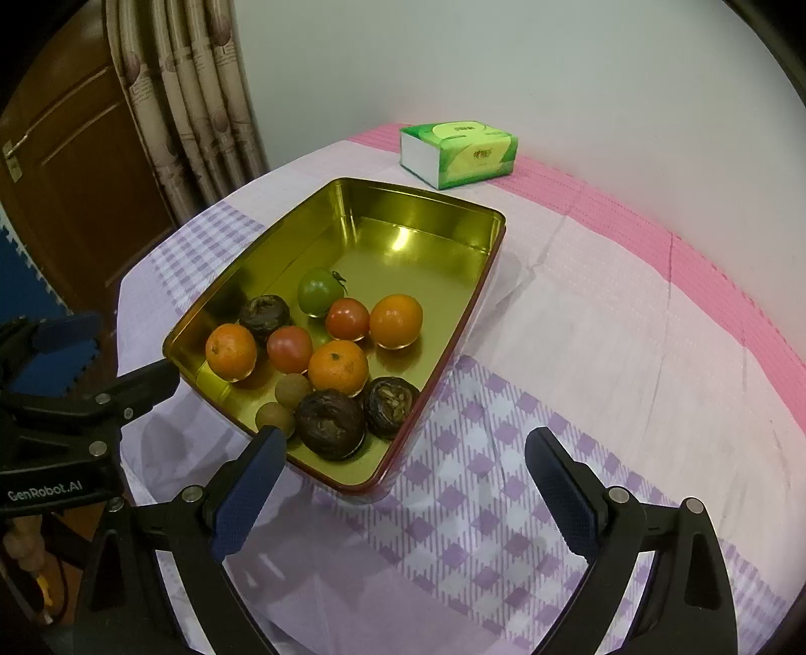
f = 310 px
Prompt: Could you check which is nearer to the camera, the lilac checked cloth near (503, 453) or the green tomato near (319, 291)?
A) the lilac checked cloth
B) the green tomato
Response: A)

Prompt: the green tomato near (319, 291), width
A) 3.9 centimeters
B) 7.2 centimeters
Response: A)

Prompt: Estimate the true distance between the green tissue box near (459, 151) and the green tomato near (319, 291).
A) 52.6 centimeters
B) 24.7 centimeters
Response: B)

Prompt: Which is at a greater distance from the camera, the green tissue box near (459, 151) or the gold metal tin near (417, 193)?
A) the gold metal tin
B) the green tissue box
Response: B)

